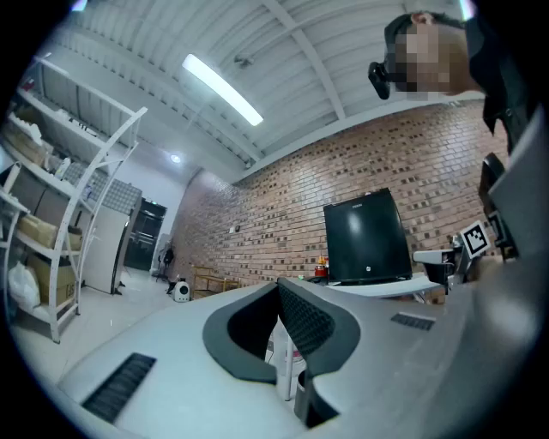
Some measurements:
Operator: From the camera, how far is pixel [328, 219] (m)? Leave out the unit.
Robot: 0.76
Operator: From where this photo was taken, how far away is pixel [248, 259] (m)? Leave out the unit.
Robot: 1.56
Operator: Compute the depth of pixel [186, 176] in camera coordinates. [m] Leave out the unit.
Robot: 4.85
